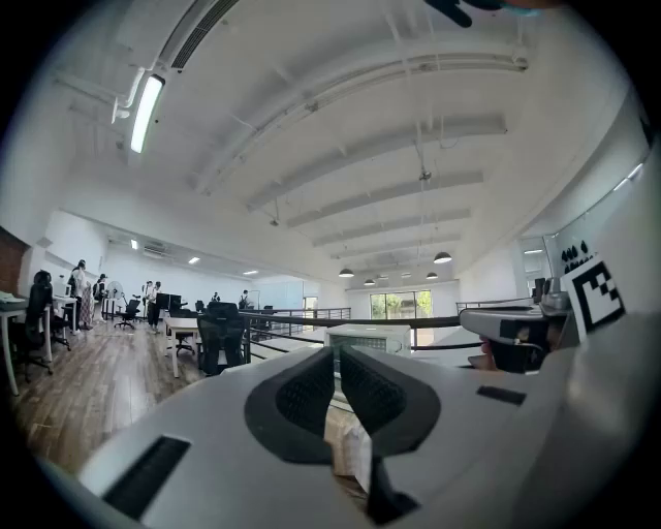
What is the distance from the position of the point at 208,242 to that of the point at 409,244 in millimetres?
6167

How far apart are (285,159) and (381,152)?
1.70 metres

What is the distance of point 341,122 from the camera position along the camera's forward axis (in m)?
1.82

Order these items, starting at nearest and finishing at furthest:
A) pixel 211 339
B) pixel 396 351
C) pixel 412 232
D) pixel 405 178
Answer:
1. pixel 396 351
2. pixel 211 339
3. pixel 405 178
4. pixel 412 232

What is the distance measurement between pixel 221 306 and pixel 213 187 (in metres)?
2.72

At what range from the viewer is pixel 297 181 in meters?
2.91

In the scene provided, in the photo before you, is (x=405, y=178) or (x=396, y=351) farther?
(x=405, y=178)

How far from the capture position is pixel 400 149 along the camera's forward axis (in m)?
2.09

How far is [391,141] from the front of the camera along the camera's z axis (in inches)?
80.57

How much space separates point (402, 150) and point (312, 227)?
11.674ft

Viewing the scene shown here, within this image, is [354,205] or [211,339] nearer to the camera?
[211,339]

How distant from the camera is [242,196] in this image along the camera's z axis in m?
3.29

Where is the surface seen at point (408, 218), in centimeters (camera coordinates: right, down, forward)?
(236.1, -153.6, 448.5)

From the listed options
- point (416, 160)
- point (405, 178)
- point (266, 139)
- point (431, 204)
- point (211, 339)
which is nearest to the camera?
point (211, 339)

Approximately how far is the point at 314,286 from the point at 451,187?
17.376 feet

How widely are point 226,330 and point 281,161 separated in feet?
9.39

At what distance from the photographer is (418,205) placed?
377.5 centimetres

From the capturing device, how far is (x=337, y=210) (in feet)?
13.21

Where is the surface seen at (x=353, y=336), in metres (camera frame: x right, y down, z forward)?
(0.101, 0.337, 0.721)

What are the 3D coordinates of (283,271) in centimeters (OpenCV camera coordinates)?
(-159.4, 12.2, 487.6)

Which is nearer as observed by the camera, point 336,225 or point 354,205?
point 354,205

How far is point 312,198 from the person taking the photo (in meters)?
3.74

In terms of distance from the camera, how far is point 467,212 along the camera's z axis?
143.26 inches
